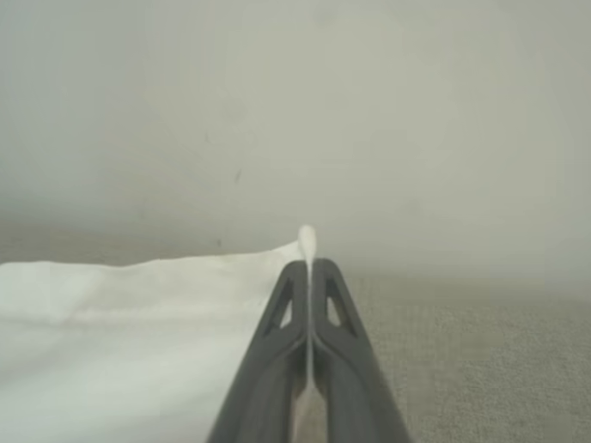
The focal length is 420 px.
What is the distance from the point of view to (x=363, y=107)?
0.422 m

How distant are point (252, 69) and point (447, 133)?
0.200 metres

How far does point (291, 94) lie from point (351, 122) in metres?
0.065

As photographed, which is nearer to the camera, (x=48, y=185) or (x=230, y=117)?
(x=230, y=117)

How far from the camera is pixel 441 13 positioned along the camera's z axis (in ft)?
1.233

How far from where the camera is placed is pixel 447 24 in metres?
0.378

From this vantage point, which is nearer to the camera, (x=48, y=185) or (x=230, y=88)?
(x=230, y=88)

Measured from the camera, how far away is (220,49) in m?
0.431

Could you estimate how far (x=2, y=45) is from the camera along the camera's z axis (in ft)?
1.580

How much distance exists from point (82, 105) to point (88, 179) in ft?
0.281

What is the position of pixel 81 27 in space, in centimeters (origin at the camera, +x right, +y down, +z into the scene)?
(-21.4, -19.5, 45.4)

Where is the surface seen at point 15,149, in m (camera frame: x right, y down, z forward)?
(-0.333, -0.085, 0.532)

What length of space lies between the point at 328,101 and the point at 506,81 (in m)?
0.166

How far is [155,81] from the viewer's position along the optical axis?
0.460 metres

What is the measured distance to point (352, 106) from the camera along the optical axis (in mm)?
424

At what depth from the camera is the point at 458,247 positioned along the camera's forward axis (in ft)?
1.495

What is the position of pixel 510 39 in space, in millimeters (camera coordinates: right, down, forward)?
(190, -160, 371)

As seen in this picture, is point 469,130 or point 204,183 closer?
point 469,130

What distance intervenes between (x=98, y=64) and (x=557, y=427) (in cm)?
50.7

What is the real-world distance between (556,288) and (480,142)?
7.61 inches

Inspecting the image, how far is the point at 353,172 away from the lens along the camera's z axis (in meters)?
0.450
